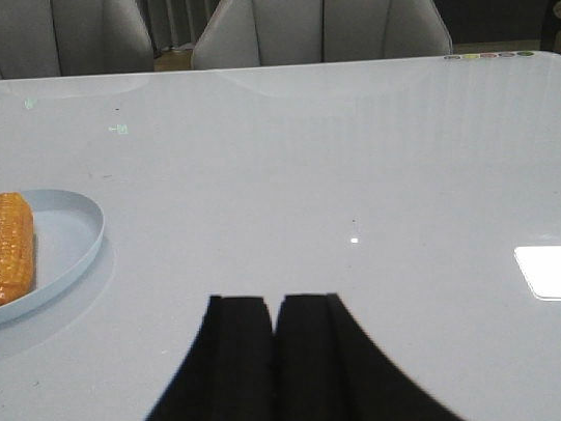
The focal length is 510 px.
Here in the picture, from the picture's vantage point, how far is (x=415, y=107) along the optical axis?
2.176 feet

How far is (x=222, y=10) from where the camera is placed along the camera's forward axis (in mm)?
976

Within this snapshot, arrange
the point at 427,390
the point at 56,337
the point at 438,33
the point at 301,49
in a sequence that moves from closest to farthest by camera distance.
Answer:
1. the point at 427,390
2. the point at 56,337
3. the point at 438,33
4. the point at 301,49

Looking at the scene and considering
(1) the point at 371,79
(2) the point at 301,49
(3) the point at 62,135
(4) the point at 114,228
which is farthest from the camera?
(2) the point at 301,49

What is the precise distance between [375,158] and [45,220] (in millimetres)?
338

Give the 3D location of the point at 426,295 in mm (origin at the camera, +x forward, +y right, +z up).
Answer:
(365, 102, -59)

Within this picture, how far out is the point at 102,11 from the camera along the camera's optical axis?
1.102 m

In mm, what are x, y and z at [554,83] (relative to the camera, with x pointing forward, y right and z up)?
(699, 368, 171)

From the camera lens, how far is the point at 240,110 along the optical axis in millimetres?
696

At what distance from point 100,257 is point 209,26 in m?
0.672

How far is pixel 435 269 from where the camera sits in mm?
388

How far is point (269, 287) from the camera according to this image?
0.381m

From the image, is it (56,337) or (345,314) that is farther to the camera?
(56,337)

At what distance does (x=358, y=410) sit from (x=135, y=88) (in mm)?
803

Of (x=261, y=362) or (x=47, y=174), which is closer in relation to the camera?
(x=261, y=362)

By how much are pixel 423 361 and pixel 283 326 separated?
237 millimetres

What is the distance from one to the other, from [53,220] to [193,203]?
0.132m

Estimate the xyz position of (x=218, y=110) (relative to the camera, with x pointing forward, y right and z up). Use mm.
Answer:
(702, -86, 139)

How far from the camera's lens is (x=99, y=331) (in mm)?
353

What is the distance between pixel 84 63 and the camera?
115.5cm

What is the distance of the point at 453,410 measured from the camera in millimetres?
287

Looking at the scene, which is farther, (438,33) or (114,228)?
(438,33)

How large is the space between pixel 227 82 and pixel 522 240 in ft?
1.744
